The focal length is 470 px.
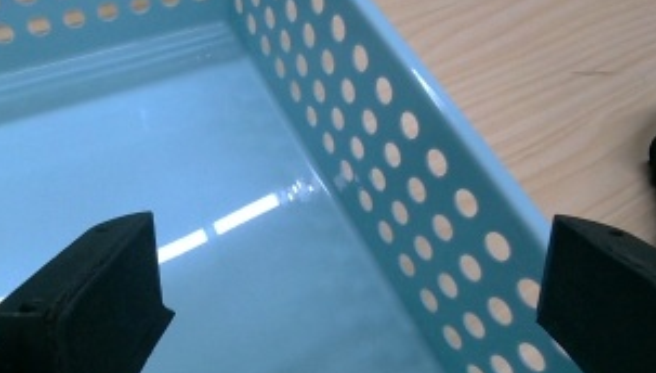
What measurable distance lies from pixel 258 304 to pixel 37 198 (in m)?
0.101

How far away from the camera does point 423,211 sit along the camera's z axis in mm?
158

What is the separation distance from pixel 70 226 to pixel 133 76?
8.2cm

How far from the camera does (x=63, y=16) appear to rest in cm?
20.9

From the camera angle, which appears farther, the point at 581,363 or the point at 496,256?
the point at 496,256

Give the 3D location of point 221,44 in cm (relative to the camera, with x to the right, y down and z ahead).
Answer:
(-5.6, -7.4, 24.8)

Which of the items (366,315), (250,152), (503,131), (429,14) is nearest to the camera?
(366,315)

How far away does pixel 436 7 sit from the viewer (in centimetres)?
29.8

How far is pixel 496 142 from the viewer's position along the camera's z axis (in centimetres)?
24.8

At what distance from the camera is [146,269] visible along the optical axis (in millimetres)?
87

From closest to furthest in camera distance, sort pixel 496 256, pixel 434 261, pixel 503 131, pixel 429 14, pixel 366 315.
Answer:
pixel 496 256 → pixel 434 261 → pixel 366 315 → pixel 503 131 → pixel 429 14

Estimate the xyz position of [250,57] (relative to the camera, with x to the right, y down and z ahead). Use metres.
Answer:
(-0.040, -0.066, 0.244)

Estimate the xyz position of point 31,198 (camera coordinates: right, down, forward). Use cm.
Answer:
(-12.2, 0.5, 18.8)

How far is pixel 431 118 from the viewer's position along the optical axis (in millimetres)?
141

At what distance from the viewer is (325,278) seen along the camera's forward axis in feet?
0.629

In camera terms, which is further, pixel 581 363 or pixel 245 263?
pixel 245 263

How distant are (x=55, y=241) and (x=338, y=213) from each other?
0.116m

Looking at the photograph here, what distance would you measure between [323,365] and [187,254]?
6.9 cm

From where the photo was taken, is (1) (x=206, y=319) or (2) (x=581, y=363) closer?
(2) (x=581, y=363)

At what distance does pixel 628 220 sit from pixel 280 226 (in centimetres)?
17.4

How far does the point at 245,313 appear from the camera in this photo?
179mm

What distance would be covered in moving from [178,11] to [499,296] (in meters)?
0.200

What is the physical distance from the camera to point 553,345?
120 millimetres
